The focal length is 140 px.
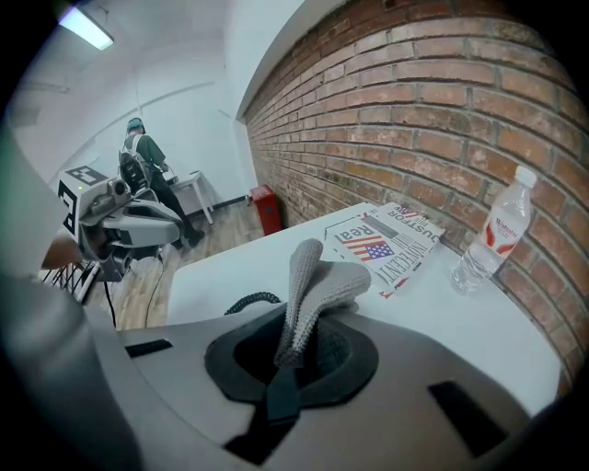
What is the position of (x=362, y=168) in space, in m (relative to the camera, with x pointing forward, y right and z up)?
(0.419, 0.226, 0.222)

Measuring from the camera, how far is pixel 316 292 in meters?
0.094

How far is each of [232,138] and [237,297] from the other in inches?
100.58

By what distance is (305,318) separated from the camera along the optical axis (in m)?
0.076

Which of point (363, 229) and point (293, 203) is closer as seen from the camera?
point (363, 229)

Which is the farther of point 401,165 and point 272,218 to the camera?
point 272,218

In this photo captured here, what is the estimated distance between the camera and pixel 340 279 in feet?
0.335

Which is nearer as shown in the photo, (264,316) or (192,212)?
(264,316)

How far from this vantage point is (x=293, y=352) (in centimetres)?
7.1

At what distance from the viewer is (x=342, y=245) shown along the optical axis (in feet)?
0.814

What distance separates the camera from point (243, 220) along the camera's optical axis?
2012 millimetres

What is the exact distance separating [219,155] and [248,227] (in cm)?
140.0

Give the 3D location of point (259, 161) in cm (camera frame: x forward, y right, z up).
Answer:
(176.3, -50.4, 100.8)

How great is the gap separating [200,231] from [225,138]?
1550mm

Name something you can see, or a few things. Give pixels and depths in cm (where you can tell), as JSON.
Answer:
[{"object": "cord", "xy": [249, 301]}, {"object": "cloth", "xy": [317, 286], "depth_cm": 9.8}]

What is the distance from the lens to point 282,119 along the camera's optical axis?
77.5 cm

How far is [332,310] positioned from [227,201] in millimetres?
2842

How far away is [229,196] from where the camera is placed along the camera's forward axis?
2458 mm
